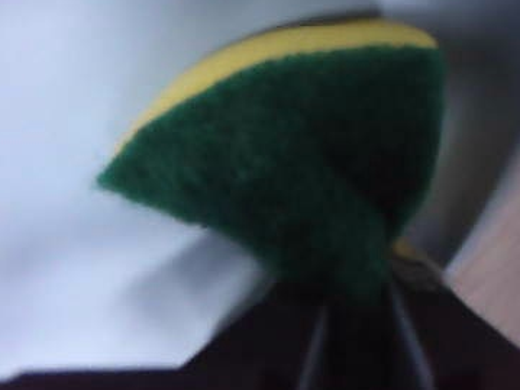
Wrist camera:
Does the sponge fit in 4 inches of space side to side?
Yes
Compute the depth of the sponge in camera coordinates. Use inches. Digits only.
5.4
